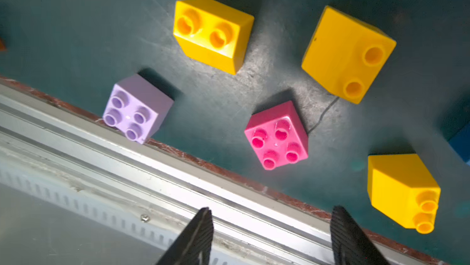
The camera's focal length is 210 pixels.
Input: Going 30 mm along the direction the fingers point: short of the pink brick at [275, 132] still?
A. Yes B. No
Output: A
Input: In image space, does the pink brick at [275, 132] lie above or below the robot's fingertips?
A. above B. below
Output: A
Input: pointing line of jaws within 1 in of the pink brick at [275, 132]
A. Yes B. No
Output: A
